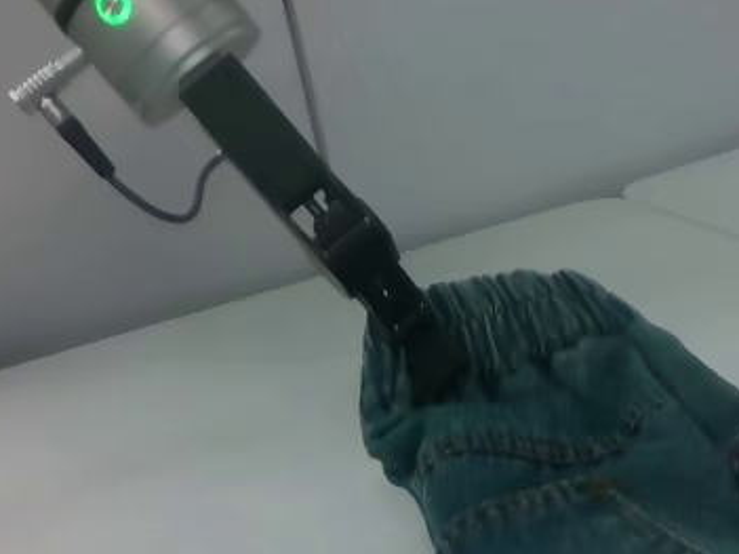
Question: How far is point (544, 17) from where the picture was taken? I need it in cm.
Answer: 82.9

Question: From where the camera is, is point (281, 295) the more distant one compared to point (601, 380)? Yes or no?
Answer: yes

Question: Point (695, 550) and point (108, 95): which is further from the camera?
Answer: point (108, 95)

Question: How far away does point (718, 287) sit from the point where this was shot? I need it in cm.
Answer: 66.9

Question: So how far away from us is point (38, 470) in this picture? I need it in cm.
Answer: 63.0

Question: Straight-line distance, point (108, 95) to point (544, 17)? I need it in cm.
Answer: 27.9

